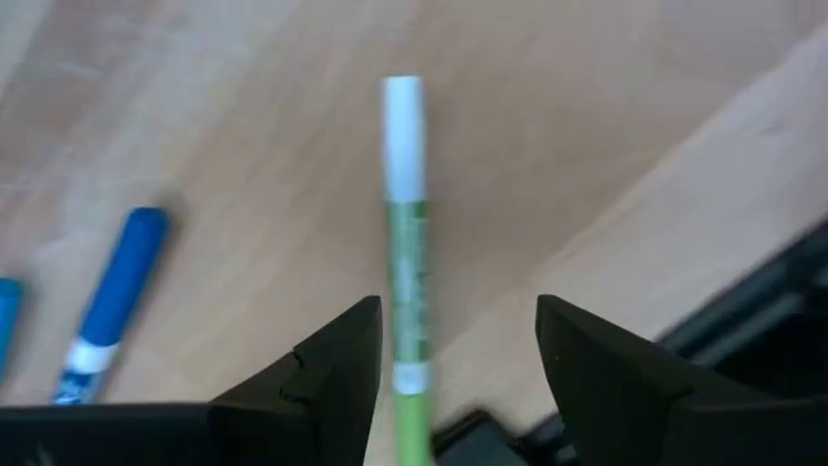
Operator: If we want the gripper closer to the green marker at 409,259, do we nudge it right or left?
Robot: left
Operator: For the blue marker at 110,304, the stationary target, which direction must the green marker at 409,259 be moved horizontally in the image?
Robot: left
